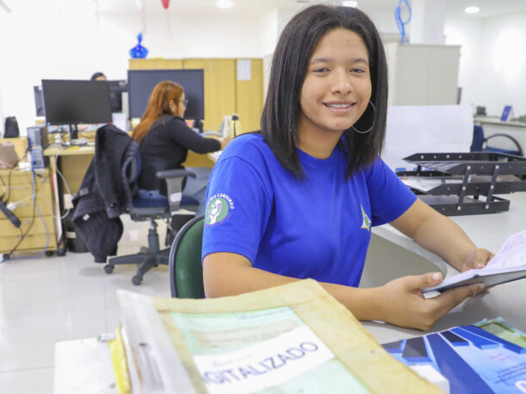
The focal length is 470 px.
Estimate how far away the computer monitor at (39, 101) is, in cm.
448.4
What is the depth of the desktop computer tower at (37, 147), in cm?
314.3
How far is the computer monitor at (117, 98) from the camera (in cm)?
431.2
